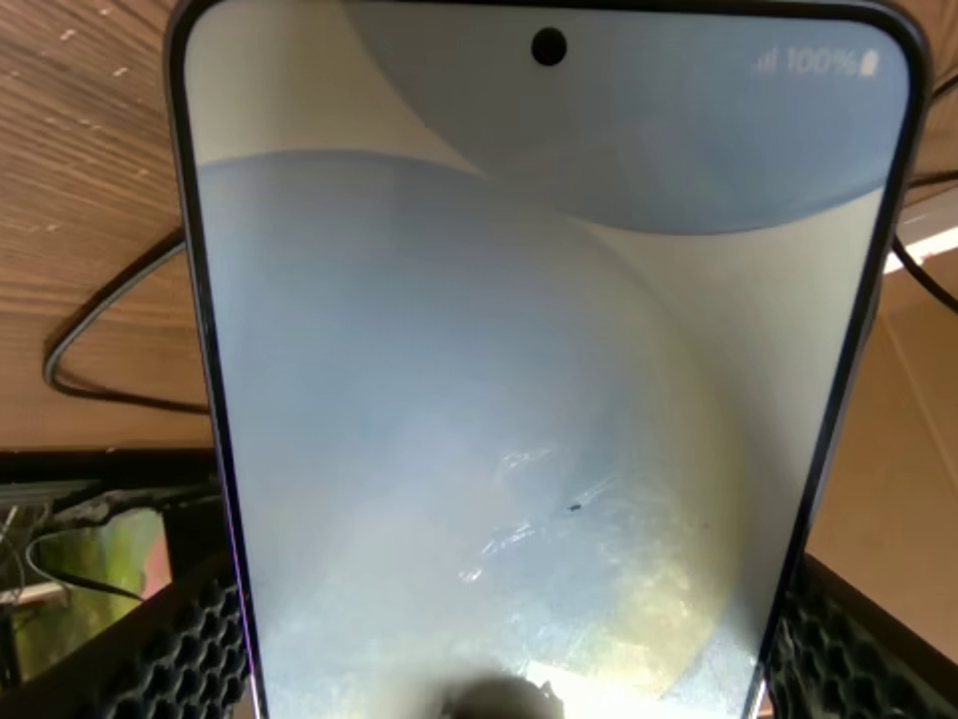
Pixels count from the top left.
Input: Exercise: find the lateral displacement from the fingertips to the phone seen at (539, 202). Use meters.
Output: 0.006 metres right
